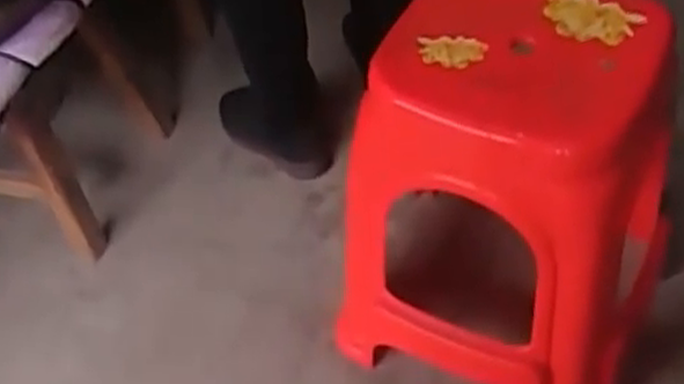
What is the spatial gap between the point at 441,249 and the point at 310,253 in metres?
0.198

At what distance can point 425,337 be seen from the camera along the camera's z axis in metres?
1.116

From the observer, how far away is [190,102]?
1.560 m

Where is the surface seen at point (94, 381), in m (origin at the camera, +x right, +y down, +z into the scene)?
(-0.356, 0.273, 1.307)

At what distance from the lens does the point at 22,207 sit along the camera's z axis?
1.448 metres

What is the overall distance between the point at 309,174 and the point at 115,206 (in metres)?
0.323

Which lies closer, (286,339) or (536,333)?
(536,333)

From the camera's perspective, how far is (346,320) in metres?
1.156

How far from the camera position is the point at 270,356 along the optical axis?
1239 mm

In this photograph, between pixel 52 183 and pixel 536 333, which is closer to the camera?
pixel 536 333

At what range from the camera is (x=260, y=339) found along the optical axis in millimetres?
1267

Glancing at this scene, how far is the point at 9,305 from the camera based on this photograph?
142.6cm

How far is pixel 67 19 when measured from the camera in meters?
1.265

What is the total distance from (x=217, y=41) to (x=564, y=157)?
85.3 centimetres

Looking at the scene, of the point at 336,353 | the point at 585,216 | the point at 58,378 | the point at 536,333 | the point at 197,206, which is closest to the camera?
the point at 585,216

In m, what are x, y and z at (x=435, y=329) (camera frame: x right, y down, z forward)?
(0.116, 0.169, 1.098)

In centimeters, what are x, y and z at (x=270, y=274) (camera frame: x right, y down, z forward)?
(-10.8, 12.5, 135.4)

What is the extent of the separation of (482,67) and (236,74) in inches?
28.51

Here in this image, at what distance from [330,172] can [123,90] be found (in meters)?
0.409

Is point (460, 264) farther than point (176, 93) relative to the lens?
No

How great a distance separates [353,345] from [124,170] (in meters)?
0.603

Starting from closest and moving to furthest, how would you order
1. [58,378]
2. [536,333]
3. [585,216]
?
1. [585,216]
2. [536,333]
3. [58,378]

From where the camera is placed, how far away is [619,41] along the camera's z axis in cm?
91.3
